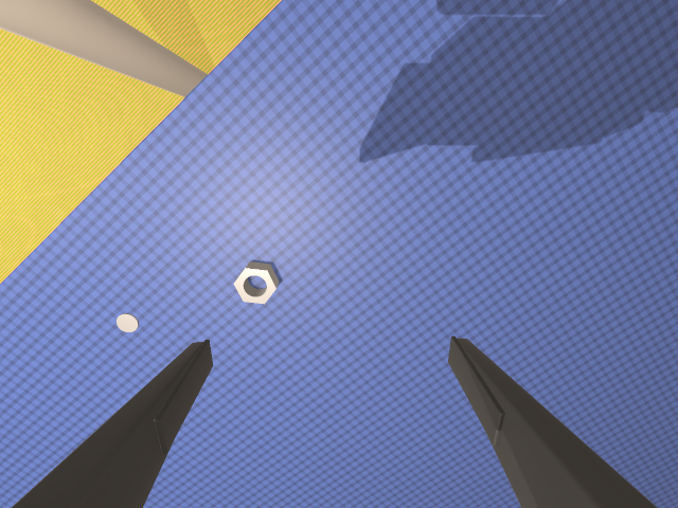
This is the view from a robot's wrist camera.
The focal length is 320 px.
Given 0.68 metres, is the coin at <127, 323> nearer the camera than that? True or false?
True.
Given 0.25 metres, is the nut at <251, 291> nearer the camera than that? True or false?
False.
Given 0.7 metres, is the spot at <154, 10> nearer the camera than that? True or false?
False.
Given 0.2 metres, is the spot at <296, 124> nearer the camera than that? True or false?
False.
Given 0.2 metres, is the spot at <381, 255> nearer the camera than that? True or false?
False.
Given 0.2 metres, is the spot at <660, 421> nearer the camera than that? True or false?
False.
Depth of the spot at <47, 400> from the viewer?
From the lens, the spot at <47, 400> is about 0.395 metres away.
